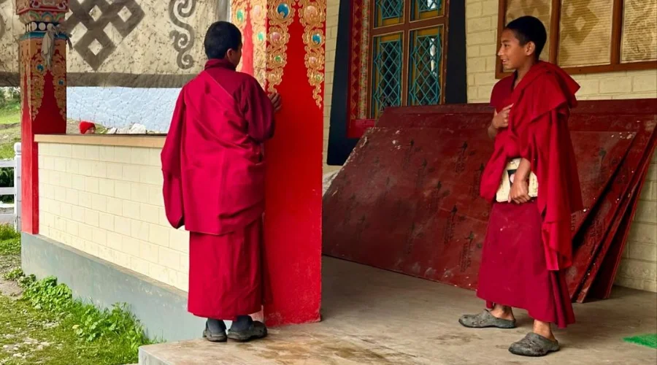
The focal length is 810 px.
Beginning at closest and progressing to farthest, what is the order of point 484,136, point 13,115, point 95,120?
point 484,136, point 95,120, point 13,115

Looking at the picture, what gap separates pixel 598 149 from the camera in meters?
5.43

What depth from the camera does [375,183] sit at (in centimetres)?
691

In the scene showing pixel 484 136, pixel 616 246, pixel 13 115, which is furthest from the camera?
pixel 13 115

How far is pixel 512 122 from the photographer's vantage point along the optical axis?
3.94 meters

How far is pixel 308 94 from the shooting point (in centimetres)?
431

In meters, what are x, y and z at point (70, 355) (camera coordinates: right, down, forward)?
(-1.65, 1.11, 5.17)

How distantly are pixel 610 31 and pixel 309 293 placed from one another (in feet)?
9.71

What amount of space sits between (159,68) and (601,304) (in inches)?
222

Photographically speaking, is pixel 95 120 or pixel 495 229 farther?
pixel 95 120

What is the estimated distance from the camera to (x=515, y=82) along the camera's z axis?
13.5 ft

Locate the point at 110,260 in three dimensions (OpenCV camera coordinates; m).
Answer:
(-1.66, 0.60, 6.15)

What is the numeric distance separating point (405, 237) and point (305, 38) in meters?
2.38

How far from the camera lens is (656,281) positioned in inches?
215

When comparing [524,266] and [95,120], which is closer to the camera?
[524,266]

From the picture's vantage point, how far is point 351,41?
8.29 meters

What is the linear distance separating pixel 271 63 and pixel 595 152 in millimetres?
2471

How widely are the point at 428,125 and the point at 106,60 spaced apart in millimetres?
3858

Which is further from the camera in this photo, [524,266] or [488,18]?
[488,18]

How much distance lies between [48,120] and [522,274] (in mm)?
5180

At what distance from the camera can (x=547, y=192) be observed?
3.80 m

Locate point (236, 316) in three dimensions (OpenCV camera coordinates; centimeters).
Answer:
(-45, 65, 393)

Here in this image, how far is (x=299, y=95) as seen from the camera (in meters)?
4.29
